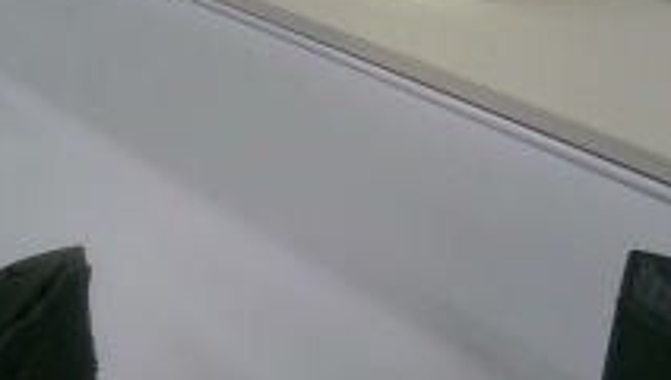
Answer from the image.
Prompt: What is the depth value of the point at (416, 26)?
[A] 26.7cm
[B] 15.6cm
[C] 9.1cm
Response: [A]

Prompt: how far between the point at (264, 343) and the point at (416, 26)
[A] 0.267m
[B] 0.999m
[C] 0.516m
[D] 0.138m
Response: [D]

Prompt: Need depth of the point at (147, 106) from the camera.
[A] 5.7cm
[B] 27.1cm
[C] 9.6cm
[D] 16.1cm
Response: [B]

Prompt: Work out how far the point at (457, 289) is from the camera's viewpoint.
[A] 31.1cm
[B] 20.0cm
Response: [B]

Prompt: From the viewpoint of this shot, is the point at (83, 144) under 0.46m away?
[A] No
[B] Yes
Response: [B]

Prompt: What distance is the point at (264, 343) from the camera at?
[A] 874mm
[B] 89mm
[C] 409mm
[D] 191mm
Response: [D]

